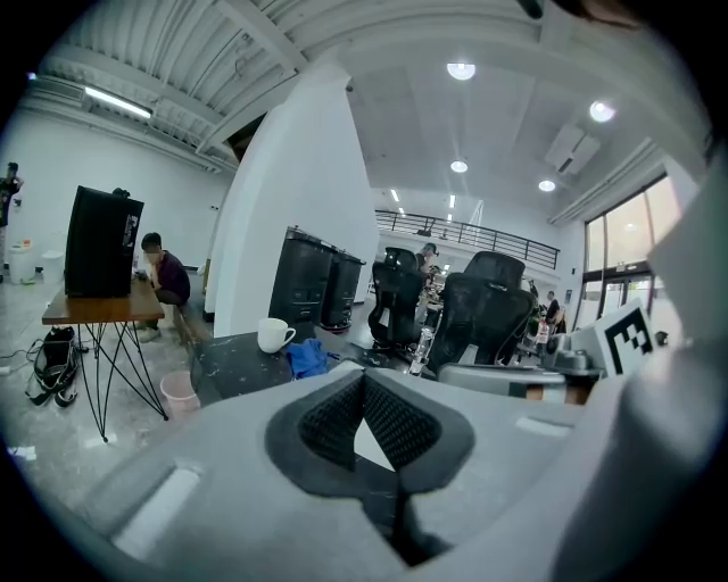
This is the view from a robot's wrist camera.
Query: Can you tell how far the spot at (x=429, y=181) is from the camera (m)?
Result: 5.228
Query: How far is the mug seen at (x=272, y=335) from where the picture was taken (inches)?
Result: 16.5
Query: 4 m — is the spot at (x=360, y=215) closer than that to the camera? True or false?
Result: True
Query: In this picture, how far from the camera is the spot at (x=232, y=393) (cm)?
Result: 25.2
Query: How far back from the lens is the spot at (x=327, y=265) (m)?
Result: 1.548
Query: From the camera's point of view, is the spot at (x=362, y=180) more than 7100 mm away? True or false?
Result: False
